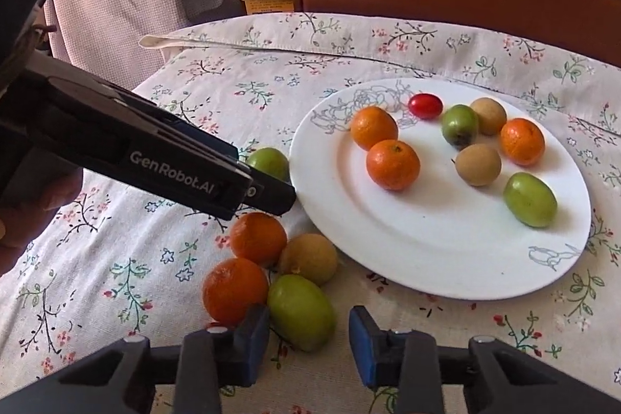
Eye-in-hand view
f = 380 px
Which way should the camera turn, left or right, for the red tomato seen at <424, 105> to still be visible after whatever is at the centre of the current view has left the frame? right
If you removed whichever of the green fruit seen at <302, 315> or the red tomato seen at <424, 105> is further left in the image, which would remain? the red tomato
To slip past the white plate seen at <444, 236> without contact, should the gripper travel along the right or left part of the frame? left
To slide the floral cloth seen at <121, 264> toward the centre of the photo, which side of it should you push on, left or right? left
